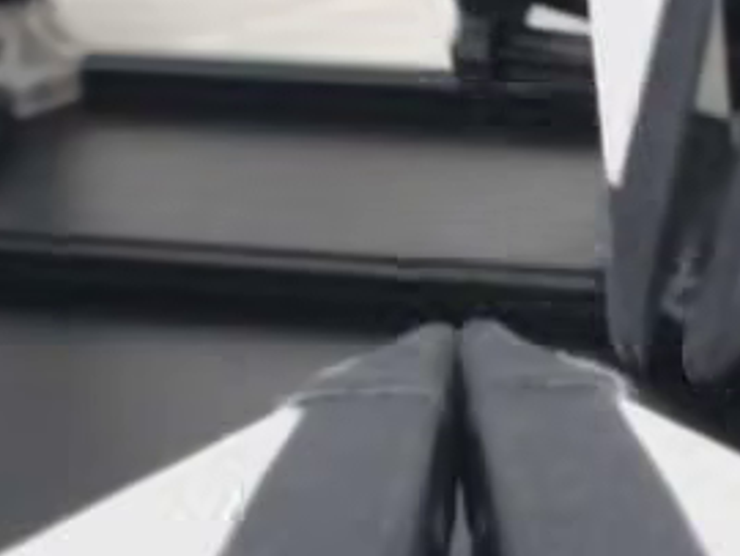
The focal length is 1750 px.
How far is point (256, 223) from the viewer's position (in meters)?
0.623

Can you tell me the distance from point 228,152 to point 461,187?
0.301ft

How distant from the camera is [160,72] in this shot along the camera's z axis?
0.684 meters

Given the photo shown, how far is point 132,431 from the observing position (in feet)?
1.805

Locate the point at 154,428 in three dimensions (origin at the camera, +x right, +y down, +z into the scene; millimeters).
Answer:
(-67, 47, 551)

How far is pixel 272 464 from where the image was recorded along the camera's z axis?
87 mm

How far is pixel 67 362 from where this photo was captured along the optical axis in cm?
57.8

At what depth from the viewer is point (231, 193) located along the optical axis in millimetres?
640

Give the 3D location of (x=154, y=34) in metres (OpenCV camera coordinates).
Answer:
(-0.091, -0.103, 0.746)

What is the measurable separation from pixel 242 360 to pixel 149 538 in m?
0.498

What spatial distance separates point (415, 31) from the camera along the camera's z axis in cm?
72.3

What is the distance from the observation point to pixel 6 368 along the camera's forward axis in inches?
22.78

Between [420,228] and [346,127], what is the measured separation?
7.4cm

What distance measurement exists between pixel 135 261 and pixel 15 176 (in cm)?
8.2

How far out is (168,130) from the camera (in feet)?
2.220

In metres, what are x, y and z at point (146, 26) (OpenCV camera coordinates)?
(-0.094, -0.106, 0.744)

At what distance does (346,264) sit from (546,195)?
3.25 inches

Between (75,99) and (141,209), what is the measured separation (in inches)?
3.29
